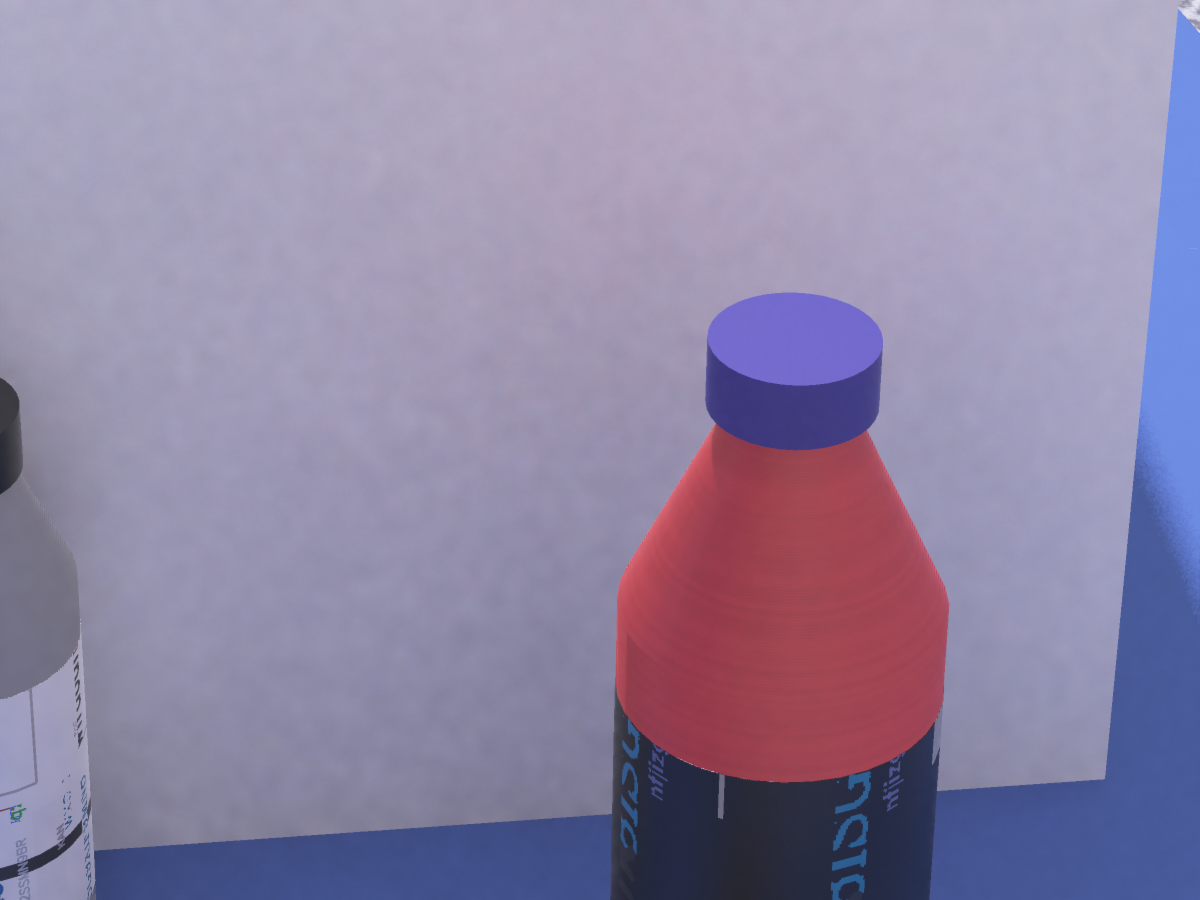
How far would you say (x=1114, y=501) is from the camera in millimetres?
939

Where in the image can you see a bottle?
(780, 638)

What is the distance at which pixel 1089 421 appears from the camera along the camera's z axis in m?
0.93

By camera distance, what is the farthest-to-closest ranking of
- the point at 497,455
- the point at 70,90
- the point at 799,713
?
the point at 497,455 > the point at 70,90 > the point at 799,713

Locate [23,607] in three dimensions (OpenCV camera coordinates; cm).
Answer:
(-10.8, 3.0, 86.5)

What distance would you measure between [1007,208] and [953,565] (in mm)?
84

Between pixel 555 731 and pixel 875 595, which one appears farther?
pixel 555 731

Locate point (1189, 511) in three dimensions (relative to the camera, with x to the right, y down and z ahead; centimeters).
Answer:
(13.6, 1.4, 106.5)

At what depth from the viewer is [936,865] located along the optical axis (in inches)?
37.54

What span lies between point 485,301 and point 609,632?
3.34 inches

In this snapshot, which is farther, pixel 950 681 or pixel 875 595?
pixel 950 681

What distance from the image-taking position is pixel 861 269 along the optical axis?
90.0cm

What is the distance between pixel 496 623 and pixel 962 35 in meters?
0.16

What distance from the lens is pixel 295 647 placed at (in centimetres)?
93.2

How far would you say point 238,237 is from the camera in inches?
34.55

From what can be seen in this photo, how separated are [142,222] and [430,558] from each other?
0.10 meters

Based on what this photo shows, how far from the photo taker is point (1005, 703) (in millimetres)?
964

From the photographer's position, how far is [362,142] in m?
0.87
